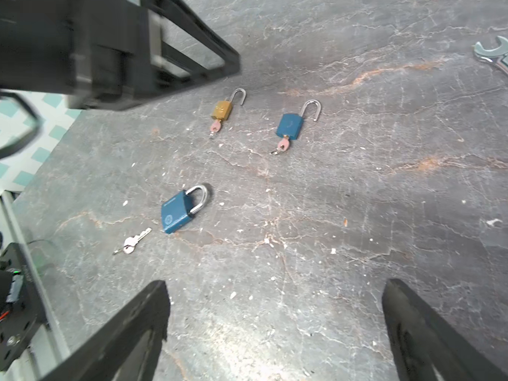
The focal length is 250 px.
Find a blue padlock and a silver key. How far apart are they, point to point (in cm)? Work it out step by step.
Blue padlock: at (179, 210), depth ≈ 28.7 cm
Silver key: at (129, 244), depth ≈ 31.6 cm
Gap in the image plane ≈ 8.7 cm
Depth gap = 31.6 - 28.7 = 2.9 cm
Straight-line distance = sqrt(gap in the image plane^2 + depth gap^2) = sqrt(8.7^2 + 2.9^2) = 9.2 cm
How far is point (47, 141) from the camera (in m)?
0.601
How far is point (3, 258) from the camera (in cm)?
42.0
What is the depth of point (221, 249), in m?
0.258
